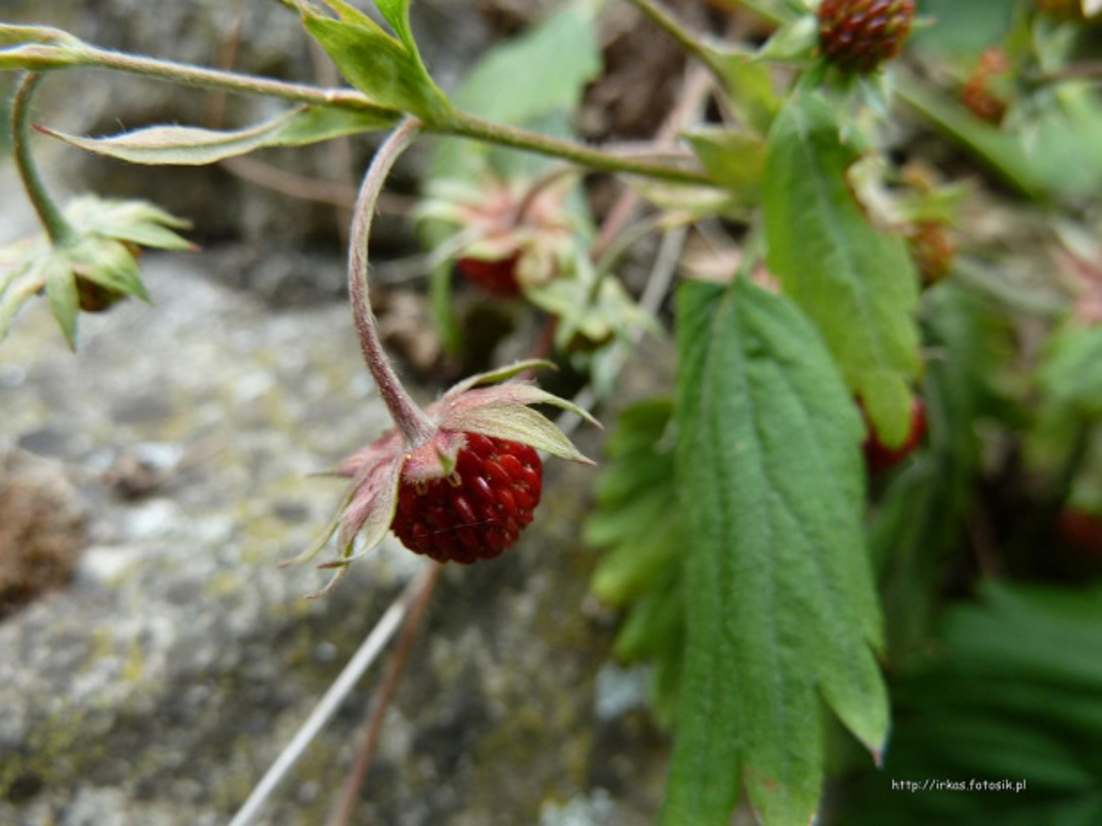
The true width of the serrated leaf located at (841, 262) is 0.011 metres.
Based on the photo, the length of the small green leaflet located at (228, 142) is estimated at 0.025 metres.
